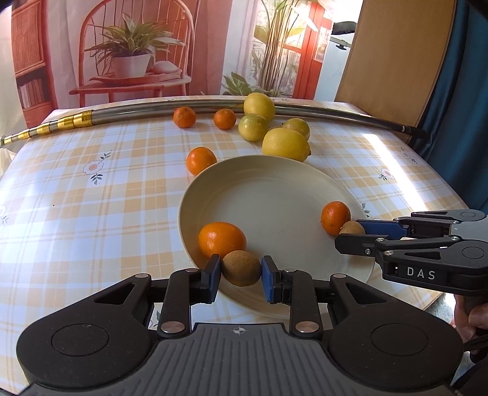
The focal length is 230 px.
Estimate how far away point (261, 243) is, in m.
0.213
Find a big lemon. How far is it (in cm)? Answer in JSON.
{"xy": [282, 142], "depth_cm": 27.7}
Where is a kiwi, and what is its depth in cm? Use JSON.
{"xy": [241, 267], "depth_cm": 13.5}
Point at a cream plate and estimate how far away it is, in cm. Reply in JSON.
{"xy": [275, 198], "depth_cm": 25.6}
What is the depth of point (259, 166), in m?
0.272
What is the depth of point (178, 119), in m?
0.338
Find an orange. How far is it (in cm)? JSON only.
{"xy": [336, 213], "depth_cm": 21.4}
